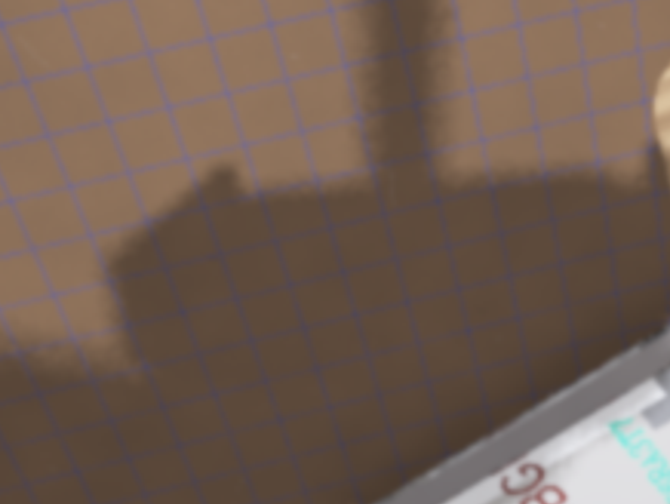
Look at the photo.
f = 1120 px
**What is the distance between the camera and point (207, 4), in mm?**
241 millimeters.

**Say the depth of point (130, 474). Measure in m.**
0.31 meters.

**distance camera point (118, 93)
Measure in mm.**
251 millimeters.

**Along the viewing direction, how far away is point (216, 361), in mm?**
292 millimeters.

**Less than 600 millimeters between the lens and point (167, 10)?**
Yes.

